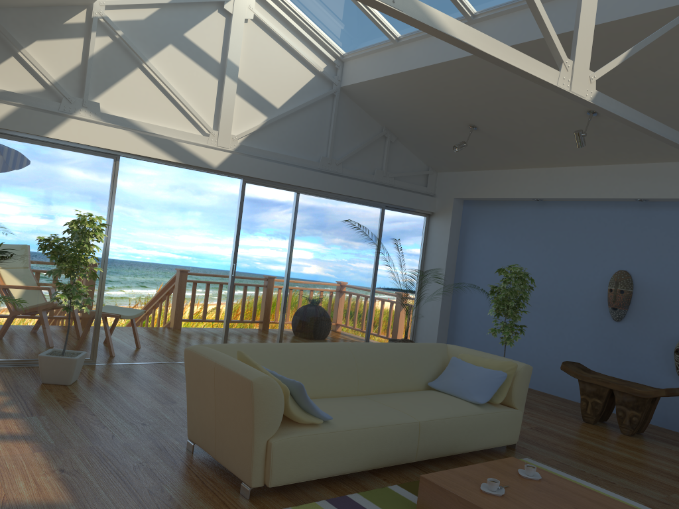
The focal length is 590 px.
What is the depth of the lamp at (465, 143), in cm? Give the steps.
Endpoints: (475, 125), (454, 152)
Real size: about 37.4 cm
Size in pixels = sqrt((475 - 454)^2 + (152 - 125)^2) = 34 px
Distance = focal length * real size / size in pixels = 590 * 37.4 / 34 = 649.0 cm
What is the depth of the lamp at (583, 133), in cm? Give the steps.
Endpoints: (592, 110), (577, 147)
Real size: about 37.5 cm
Size in pixels = sqrt((592 - 577)^2 + (147 - 110)^2) = 40 px
Distance = focal length * real size / size in pixels = 590 * 37.5 / 40 = 553.1 cm
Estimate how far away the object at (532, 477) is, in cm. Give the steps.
Endpoints: (518, 472), (541, 477)
Real size: about 13.0 cm
Size in pixels = sqrt((541 - 518)^2 + (477 - 472)^2) = 24 px
Distance = focal length * real size / size in pixels = 590 * 13.0 / 24 = 319.6 cm
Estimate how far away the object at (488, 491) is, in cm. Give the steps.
Endpoints: (480, 486), (505, 492)
Real size: about 12.8 cm
Size in pixels = sqrt((505 - 480)^2 + (492 - 486)^2) = 26 px
Distance = focal length * real size / size in pixels = 590 * 12.8 / 26 = 290.5 cm
